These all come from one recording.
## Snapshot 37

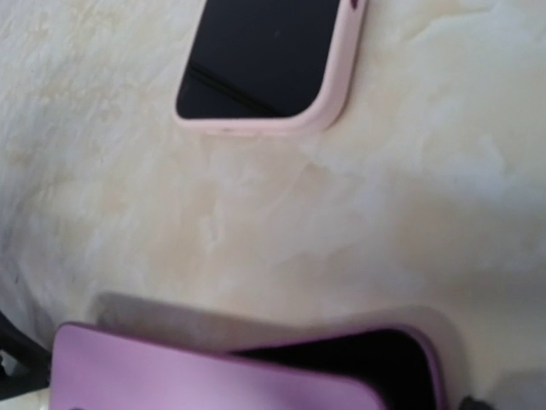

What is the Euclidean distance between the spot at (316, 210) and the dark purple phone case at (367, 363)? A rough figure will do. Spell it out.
Two inches
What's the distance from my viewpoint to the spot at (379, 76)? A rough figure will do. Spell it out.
Five inches
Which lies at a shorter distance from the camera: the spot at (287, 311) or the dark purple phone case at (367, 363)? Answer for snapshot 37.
The dark purple phone case at (367, 363)
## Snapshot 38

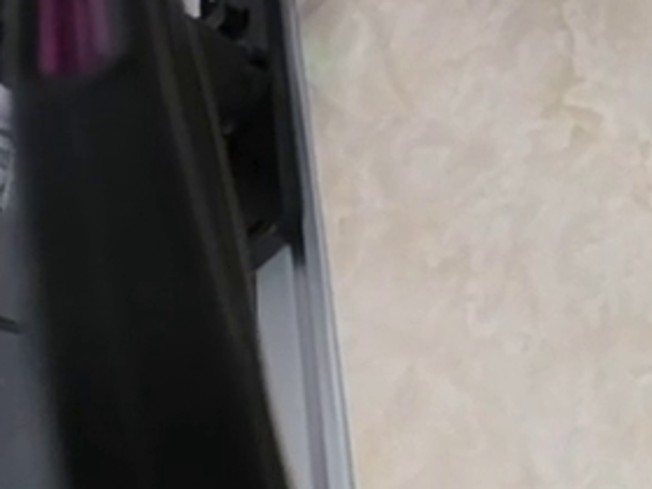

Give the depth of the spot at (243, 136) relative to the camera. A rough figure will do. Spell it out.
Twenty-one inches
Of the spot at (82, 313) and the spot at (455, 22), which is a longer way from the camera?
The spot at (455, 22)
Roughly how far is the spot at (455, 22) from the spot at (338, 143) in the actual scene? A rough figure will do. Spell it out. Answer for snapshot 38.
Three inches
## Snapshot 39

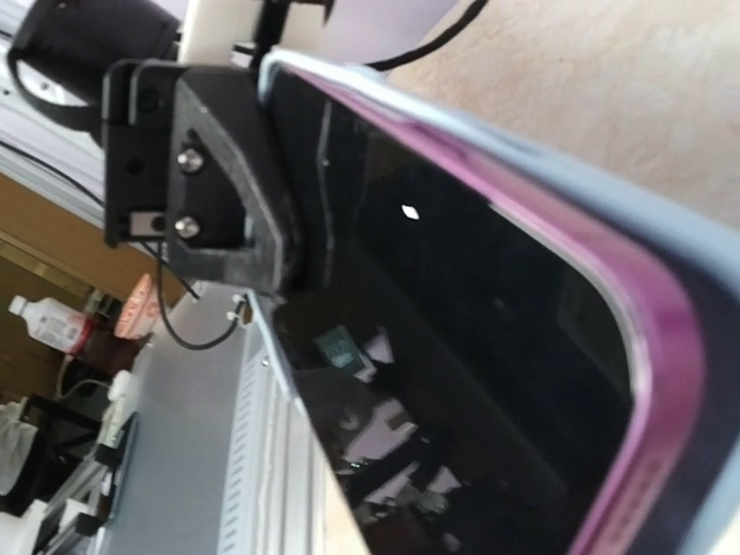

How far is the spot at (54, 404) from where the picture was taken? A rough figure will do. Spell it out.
One hundred twenty-two inches
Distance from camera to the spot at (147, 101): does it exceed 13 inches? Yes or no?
No
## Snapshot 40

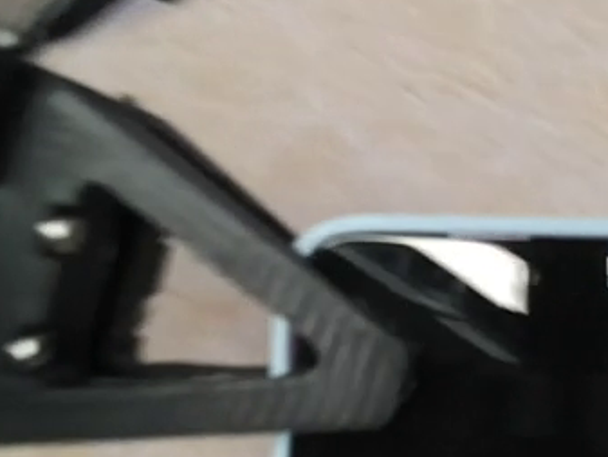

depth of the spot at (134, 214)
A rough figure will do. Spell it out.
Seven inches
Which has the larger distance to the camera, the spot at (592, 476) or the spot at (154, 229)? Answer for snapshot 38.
The spot at (592, 476)
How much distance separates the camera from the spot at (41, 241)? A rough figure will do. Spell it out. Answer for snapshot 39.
Sixty-one inches
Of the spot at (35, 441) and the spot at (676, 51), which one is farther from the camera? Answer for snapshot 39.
The spot at (35, 441)
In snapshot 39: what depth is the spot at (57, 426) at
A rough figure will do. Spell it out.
One hundred twenty-seven inches
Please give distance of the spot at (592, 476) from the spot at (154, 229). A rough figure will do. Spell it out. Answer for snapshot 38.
Eleven inches
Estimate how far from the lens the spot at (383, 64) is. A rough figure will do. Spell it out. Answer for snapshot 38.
Nineteen inches
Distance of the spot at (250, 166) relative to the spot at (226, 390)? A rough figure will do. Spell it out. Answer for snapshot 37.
Three inches
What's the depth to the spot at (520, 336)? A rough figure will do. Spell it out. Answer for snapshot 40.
Six inches
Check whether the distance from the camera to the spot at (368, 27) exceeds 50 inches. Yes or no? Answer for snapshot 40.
No
